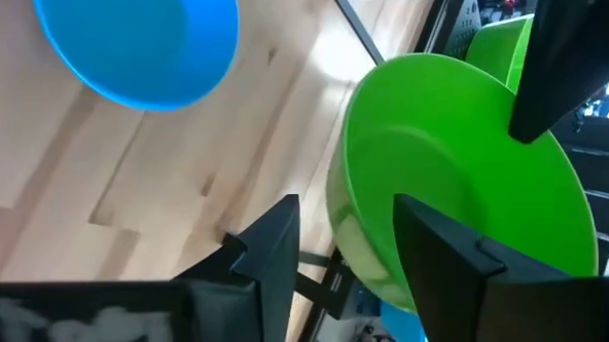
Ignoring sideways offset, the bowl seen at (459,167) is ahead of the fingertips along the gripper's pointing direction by 0.075 m.
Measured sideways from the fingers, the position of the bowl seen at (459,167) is 0.065 m right.
